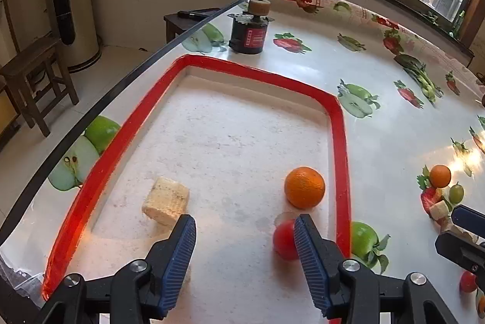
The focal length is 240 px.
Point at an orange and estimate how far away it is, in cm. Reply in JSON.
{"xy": [304, 184], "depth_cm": 18.5}
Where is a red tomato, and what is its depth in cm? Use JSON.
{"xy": [285, 249], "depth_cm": 16.0}
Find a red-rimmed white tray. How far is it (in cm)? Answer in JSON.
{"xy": [218, 127], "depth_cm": 24.5}
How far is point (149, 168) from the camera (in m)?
0.202
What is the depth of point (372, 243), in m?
0.195
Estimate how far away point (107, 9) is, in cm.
139.2
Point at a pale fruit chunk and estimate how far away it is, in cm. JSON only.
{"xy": [164, 203], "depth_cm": 15.6}
